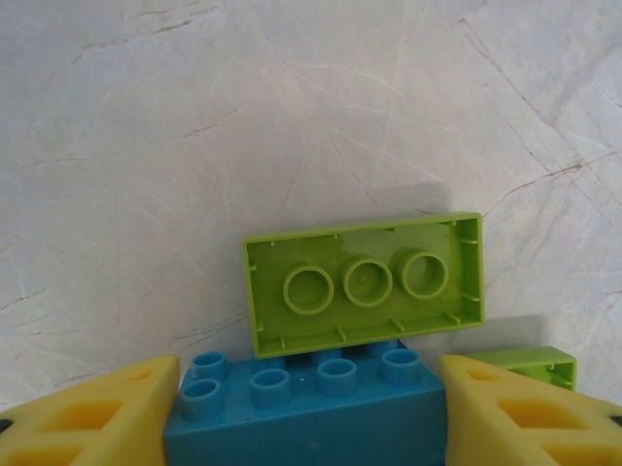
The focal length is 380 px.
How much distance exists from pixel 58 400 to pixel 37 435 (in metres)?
0.012

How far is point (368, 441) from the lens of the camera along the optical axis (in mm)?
82

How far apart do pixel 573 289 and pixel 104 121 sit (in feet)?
0.494

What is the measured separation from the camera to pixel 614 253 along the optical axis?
0.408ft

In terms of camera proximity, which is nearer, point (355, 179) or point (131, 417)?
point (131, 417)

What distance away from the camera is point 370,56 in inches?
4.21

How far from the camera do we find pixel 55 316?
10.3cm

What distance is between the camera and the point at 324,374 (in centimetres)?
8.7

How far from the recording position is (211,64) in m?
0.102

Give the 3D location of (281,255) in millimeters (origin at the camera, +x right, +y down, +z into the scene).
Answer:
(-6, 6, 100)

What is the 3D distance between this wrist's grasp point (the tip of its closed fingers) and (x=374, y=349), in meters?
0.020

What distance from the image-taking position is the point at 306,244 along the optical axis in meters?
0.101

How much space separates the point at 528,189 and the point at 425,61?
51 mm

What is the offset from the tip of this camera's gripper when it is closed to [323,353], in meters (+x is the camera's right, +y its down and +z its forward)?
(0.004, -0.004, 0.006)

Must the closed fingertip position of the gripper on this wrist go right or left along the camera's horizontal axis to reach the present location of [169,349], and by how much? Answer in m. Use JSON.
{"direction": "left", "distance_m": 0.040}

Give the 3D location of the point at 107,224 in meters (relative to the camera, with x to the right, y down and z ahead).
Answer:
(-0.053, -0.003, 0.102)

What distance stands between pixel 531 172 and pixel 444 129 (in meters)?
0.032

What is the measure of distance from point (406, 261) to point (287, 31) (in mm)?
70

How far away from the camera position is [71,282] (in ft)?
0.337

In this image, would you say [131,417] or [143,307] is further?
[143,307]

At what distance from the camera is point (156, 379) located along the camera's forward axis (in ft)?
0.265

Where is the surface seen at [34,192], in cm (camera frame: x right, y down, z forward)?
(-7.1, -1.1, 9.9)

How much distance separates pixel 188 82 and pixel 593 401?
0.114m

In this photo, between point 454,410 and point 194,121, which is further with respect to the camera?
point 194,121

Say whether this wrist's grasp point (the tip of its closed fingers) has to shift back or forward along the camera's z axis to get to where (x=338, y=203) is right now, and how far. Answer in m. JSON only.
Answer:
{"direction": "forward", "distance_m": 0.017}
